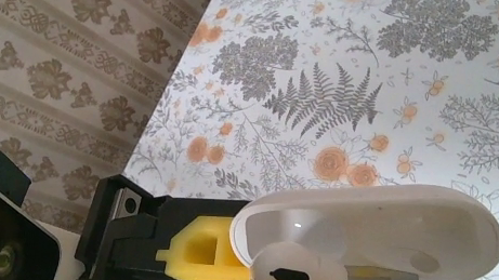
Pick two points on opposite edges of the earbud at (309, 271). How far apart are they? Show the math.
Physical size ≈ 2.2 cm
Edge pixels: (251, 272), (346, 271)
Apparent size = √((346 - 251)² + (272 - 271)²) = 95 px
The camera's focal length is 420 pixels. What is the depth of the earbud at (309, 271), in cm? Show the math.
Distance = focal length × physical size / apparent size = 420 × 2.2 / 95 = 9.7 cm
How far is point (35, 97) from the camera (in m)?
0.670
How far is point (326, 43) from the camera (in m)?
0.537
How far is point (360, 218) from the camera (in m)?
0.094
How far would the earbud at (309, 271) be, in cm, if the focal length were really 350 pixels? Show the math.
Distance = focal length × physical size / apparent size = 350 × 2.2 / 95 = 8.1 cm
